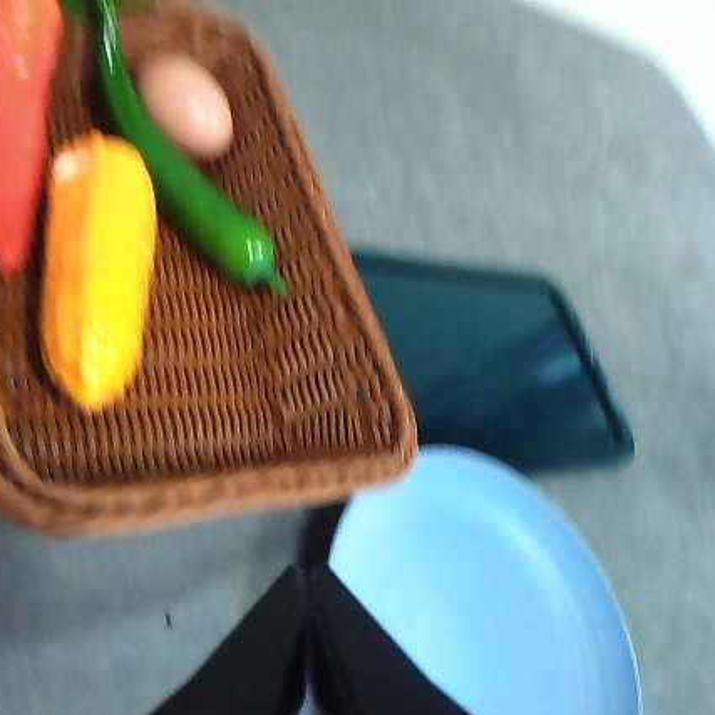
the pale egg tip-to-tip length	7 cm.
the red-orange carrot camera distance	33 cm.
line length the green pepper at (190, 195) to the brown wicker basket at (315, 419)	13 cm.
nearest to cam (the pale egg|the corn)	The corn.
